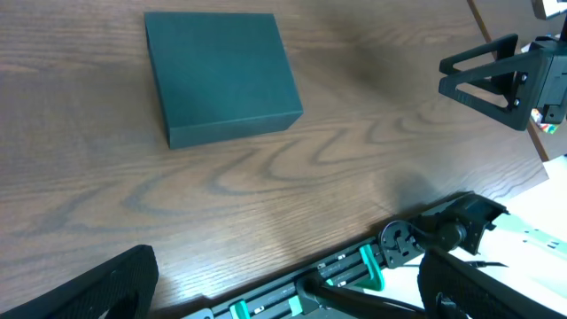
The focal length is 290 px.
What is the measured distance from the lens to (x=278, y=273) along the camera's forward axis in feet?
1.507

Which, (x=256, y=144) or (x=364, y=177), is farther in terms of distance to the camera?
(x=364, y=177)

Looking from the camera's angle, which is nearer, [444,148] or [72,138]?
[72,138]

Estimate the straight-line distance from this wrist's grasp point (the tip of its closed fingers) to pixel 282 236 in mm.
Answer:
392

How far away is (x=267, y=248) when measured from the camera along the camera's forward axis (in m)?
0.463

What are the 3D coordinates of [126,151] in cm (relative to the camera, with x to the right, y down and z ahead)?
(-23.5, -1.2, 42.1)

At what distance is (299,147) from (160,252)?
28.4 centimetres

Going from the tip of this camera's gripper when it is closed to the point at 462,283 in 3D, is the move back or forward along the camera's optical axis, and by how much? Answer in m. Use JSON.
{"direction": "back", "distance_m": 0.022}

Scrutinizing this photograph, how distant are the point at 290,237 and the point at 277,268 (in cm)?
5.3

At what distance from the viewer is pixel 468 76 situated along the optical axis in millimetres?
271

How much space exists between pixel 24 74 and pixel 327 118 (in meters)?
0.482

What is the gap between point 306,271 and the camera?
461mm

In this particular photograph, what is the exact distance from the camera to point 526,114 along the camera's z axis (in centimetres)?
24.8

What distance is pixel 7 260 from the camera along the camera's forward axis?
1.124 feet

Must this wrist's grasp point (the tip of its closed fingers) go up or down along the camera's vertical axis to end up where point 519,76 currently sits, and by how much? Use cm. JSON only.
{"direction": "up", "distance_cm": 10.7}

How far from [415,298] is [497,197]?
1.199 ft

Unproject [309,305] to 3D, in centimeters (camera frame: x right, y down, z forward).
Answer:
(3.7, 22.5, 44.4)

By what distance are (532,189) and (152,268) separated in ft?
3.225

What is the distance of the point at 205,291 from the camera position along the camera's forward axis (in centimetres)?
41.3

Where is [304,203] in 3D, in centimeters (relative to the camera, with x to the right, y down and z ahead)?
(3.3, 7.6, 50.7)

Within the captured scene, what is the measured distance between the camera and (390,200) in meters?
0.578

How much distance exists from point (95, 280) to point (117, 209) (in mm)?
383

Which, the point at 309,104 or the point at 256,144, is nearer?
the point at 256,144

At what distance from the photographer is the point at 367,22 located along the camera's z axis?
27.08 inches

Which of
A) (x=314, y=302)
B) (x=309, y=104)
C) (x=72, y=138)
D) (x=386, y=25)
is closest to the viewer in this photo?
(x=72, y=138)

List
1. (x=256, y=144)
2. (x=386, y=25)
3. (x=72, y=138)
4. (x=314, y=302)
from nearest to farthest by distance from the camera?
(x=72, y=138), (x=314, y=302), (x=256, y=144), (x=386, y=25)

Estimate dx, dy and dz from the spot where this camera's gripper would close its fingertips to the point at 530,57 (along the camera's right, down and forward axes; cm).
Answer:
(20.5, -12.0, 14.3)
